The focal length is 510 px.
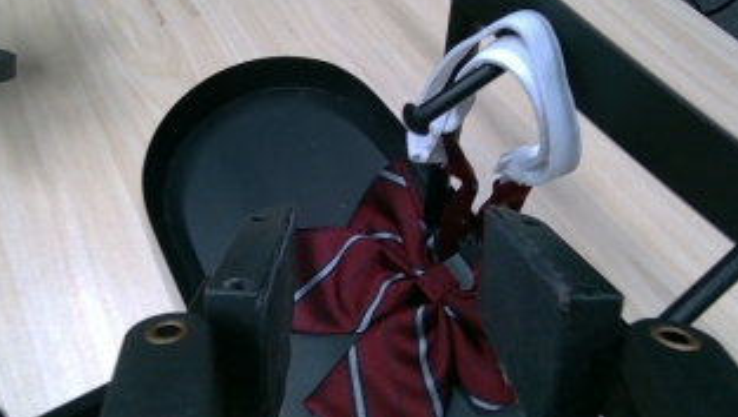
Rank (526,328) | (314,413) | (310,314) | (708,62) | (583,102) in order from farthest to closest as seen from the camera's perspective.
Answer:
(708,62)
(310,314)
(314,413)
(583,102)
(526,328)

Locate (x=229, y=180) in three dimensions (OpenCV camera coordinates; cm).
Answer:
(-9.0, -1.8, 32.5)

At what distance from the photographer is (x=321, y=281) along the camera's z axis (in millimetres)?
286

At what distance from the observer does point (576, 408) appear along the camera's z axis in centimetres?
7.6

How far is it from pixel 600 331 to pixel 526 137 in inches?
11.17

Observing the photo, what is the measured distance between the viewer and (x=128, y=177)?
0.330m

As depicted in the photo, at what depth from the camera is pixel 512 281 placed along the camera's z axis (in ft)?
0.286

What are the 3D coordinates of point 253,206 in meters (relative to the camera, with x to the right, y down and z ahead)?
(-0.072, -0.001, 0.316)

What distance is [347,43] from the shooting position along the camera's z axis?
0.379 meters

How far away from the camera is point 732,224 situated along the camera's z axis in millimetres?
118

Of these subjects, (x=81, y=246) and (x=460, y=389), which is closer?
(x=460, y=389)

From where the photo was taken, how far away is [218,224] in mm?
311

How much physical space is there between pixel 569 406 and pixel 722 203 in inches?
2.75

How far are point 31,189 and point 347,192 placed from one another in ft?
0.692

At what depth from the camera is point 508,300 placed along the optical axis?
89 mm

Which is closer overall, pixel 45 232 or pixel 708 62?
pixel 45 232

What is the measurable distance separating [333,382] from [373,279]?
5.8cm

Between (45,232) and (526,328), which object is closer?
(526,328)

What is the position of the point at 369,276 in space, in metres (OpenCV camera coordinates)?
(0.000, 0.037, 0.280)

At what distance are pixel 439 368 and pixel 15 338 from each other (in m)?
0.240

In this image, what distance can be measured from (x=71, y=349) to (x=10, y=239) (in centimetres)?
9.1

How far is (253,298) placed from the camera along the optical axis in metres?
0.070

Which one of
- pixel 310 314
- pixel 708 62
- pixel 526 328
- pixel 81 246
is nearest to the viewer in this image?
pixel 526 328
